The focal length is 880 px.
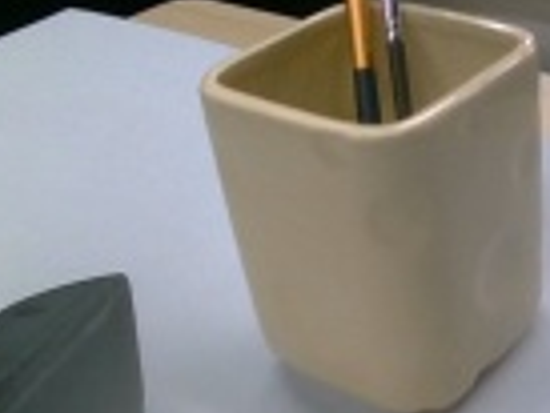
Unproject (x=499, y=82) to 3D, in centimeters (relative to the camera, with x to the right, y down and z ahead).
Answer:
(6.4, -3.5, 24.2)

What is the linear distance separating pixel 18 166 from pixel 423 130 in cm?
31.8

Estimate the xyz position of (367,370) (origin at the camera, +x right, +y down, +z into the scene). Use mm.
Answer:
(29, 52, 273)

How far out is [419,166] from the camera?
227 mm

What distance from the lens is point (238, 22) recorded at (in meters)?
0.69

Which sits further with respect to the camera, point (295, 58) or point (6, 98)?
point (6, 98)

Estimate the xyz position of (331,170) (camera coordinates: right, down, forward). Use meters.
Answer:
(0.016, -0.009, 0.235)

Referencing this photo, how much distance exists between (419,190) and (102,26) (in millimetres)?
470

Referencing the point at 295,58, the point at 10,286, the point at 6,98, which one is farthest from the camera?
the point at 6,98

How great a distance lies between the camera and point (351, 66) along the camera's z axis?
0.31m

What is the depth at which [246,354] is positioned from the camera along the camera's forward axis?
330 mm

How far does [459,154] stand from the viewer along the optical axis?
234mm

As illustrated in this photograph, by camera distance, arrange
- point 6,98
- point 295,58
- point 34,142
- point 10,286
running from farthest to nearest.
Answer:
point 6,98, point 34,142, point 10,286, point 295,58

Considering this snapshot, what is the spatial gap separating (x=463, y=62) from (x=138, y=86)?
309mm

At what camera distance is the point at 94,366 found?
0.272 feet

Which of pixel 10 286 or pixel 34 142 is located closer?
pixel 10 286

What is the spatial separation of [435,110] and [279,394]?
0.422 ft

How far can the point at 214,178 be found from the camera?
0.45 m

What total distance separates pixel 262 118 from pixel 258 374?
0.11 metres

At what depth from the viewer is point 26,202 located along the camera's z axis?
0.46m

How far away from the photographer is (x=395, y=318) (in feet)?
0.83

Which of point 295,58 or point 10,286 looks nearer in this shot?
point 295,58

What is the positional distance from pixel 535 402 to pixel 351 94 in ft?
0.41
